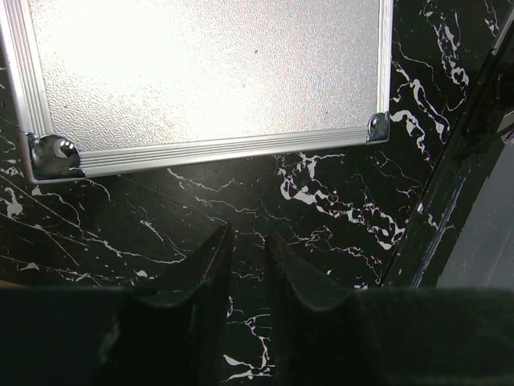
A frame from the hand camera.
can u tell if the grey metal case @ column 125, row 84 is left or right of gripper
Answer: Left for the grey metal case @ column 125, row 84.
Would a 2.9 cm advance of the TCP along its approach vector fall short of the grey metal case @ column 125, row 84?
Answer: Nope.
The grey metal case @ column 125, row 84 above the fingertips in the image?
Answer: Yep.
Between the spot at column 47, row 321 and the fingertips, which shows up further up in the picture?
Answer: In the picture, the fingertips appear further up.
